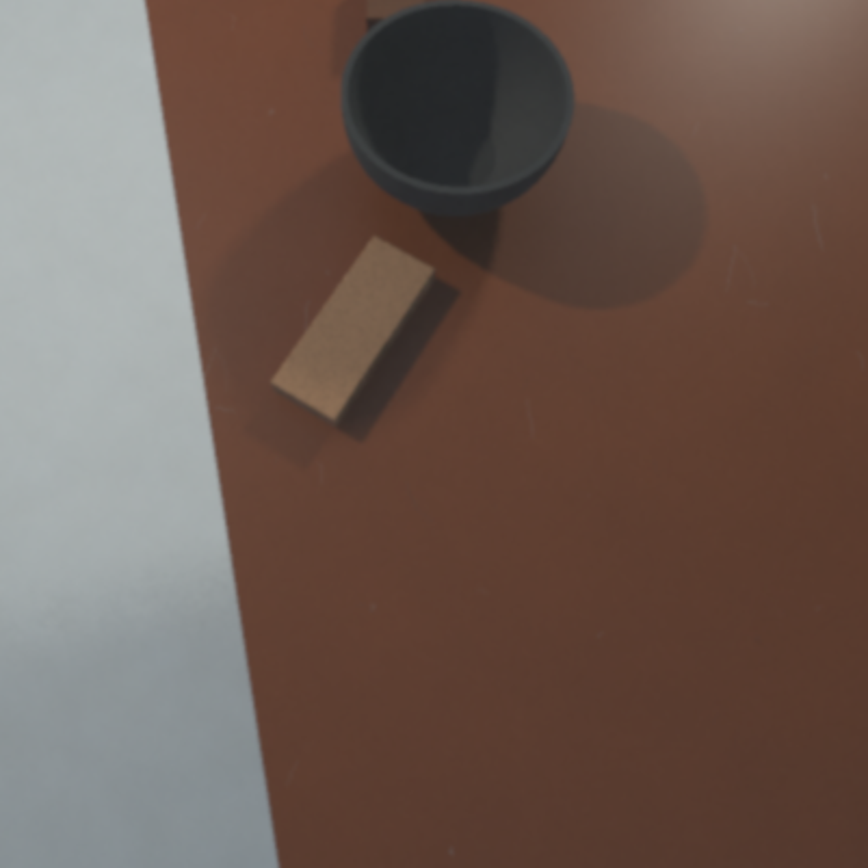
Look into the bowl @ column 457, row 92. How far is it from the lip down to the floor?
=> 71 millimeters
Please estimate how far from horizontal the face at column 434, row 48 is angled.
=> 67 deg
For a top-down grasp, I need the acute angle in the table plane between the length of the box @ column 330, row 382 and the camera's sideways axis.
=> 59 deg
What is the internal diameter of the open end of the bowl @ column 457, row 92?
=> 142 millimeters
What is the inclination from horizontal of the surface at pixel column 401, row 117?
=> 39 deg
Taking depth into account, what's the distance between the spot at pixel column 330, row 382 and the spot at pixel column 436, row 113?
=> 223 millimeters
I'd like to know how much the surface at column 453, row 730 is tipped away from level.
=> 0 deg
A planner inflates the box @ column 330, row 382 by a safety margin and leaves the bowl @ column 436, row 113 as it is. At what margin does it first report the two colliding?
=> 29 millimeters
